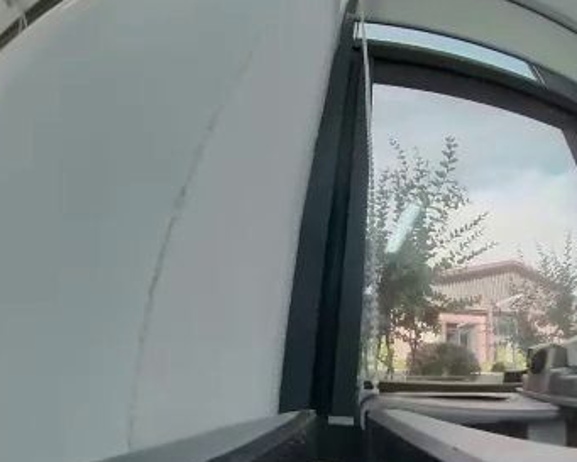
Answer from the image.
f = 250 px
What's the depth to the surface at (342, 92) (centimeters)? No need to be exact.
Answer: 45
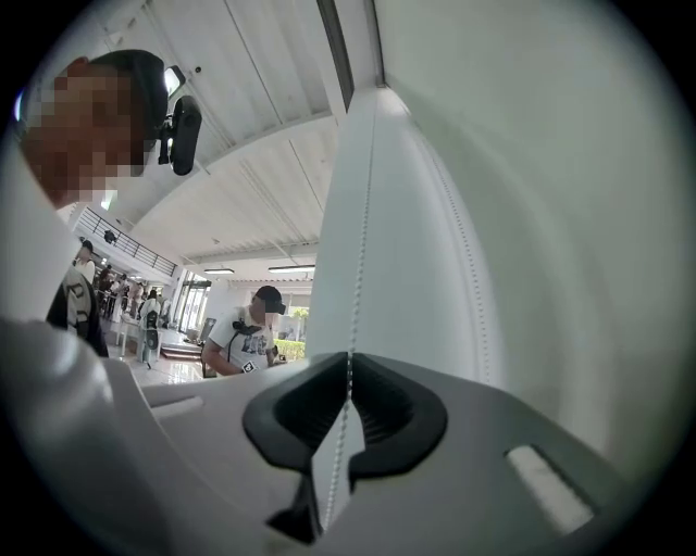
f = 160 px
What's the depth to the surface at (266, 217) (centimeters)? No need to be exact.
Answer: 238
